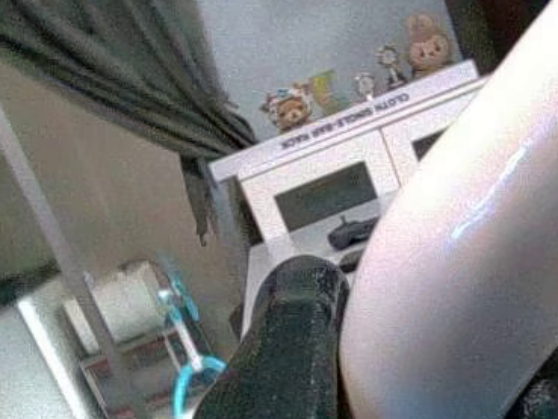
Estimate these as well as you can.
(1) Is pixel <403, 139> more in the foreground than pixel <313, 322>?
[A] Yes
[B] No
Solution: B
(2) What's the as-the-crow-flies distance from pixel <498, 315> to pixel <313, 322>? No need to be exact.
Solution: 2 centimetres.
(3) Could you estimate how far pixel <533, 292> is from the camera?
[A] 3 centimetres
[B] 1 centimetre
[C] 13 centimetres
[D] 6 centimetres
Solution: D
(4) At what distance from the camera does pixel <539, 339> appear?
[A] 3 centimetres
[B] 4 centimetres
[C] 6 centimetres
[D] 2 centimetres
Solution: C
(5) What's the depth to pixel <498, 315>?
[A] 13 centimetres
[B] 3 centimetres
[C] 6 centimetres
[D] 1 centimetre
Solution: C
